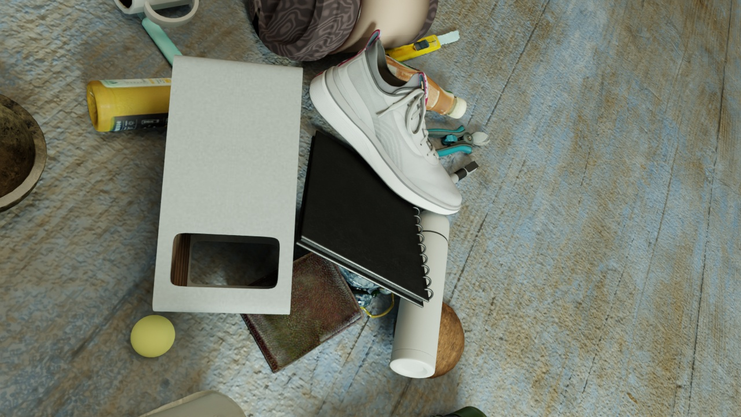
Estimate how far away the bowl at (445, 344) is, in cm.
69.3
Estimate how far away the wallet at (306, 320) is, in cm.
59.4
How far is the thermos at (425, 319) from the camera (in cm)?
67.7
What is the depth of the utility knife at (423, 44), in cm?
87.9
